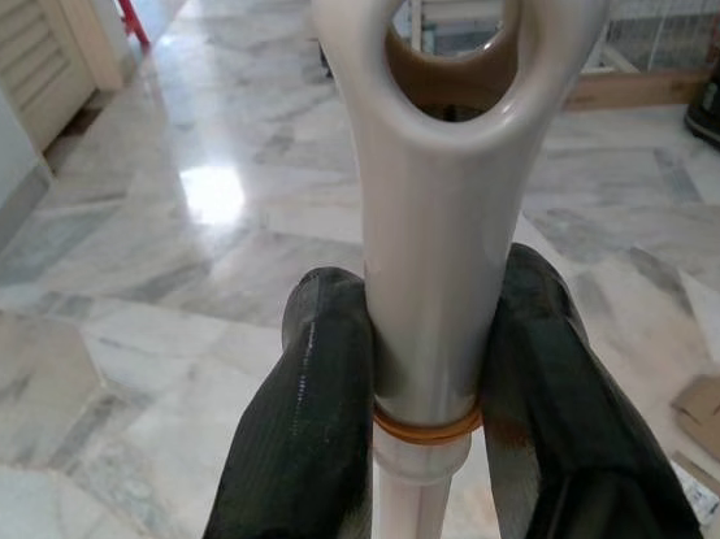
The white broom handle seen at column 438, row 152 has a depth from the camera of 2.3 inches.
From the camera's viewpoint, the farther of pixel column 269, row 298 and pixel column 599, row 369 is pixel column 269, row 298.
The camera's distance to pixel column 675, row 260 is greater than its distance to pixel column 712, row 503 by 15.5 inches.
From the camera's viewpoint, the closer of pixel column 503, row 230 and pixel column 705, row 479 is pixel column 503, row 230.
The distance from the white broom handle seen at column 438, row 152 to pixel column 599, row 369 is 1.5 inches.
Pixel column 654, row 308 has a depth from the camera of 39.9 inches.
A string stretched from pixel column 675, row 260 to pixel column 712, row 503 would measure 22.0 inches.
